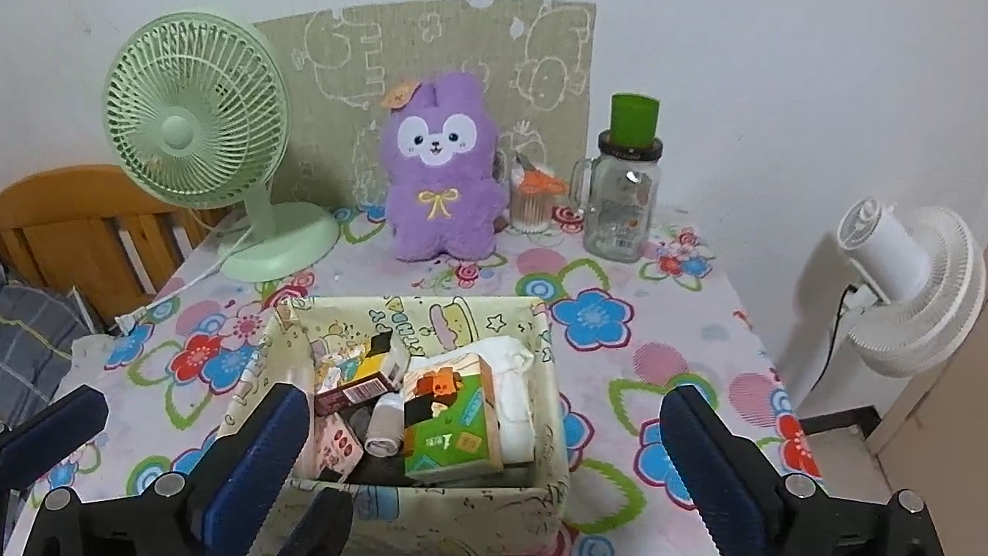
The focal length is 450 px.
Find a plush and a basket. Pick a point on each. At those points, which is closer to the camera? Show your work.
Plush: pixel (439, 179), depth: about 49.2 cm
Basket: pixel (429, 524), depth: about 20.7 cm
Comparison: 20.7 < 49.2
Closer: basket
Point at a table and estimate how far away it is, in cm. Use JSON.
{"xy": [677, 317], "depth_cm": 43.6}
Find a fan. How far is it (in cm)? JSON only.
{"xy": [193, 113], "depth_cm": 33.9}
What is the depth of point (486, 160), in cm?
51.2
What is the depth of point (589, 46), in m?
0.509
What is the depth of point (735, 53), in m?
0.492
